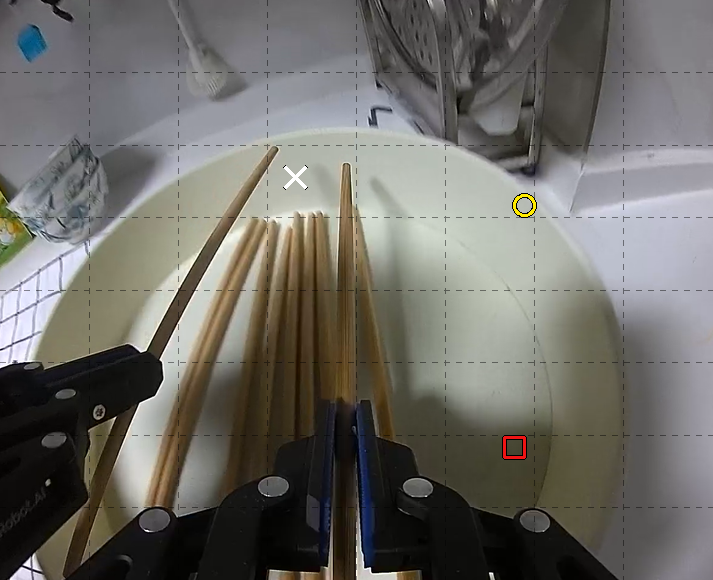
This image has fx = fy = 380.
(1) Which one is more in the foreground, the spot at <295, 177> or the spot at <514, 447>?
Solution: spot at <514, 447>
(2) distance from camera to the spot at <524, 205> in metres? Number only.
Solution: 0.157
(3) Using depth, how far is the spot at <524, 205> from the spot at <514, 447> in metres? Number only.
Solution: 0.109
